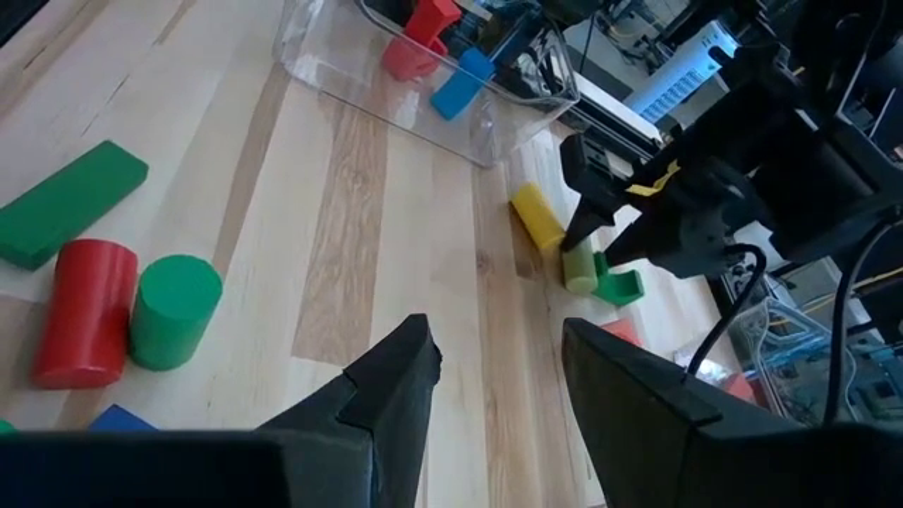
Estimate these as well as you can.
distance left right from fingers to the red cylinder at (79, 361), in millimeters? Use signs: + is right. -160
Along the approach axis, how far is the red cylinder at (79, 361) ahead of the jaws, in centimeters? 5.6
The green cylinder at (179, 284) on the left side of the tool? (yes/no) yes
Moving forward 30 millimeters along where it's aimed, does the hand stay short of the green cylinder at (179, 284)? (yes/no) yes
